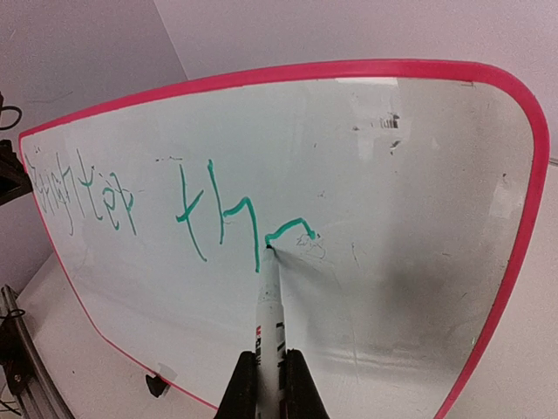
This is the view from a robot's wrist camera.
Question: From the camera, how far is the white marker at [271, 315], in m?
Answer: 0.099

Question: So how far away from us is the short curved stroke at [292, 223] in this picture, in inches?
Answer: 4.7

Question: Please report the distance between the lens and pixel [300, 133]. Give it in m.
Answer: 0.102

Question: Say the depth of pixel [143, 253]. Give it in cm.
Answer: 18.8

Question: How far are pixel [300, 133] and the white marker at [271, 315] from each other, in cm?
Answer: 6.3

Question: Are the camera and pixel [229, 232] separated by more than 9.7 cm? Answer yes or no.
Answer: Yes

